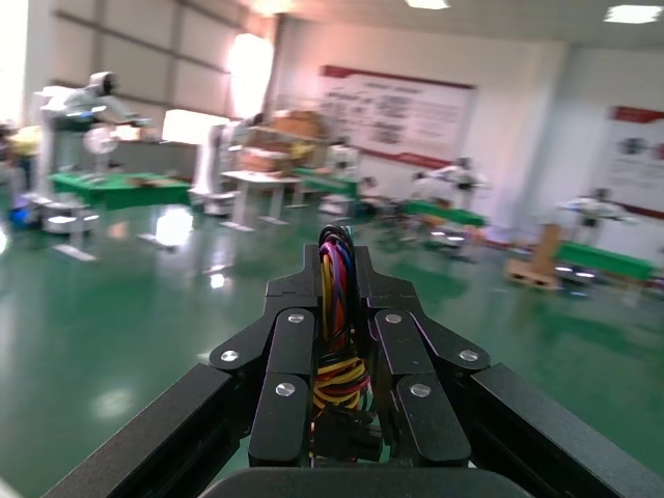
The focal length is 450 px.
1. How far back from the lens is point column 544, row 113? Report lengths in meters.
5.86
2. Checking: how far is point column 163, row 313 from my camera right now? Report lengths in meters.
2.92
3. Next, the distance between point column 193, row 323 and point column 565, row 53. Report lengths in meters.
5.46
